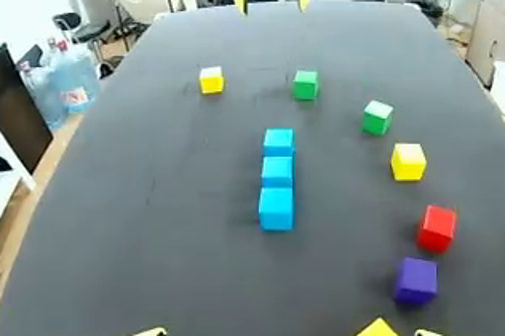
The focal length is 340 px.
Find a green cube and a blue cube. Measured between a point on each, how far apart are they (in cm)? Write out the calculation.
Green cube: at (307, 80), depth: about 44.3 cm
Blue cube: at (275, 200), depth: about 32.0 cm
Offset in the image plane: about 17.6 cm
Depth offset = 44.3 - 32.0 = 12.3 cm
Total distance = sqrt(offset in the image plane^2 + depth offset^2) = sqrt(17.6^2 + 12.3^2) = 21.5 cm
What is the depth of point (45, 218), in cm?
35.5
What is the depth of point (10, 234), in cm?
125.2
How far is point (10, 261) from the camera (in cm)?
115.8
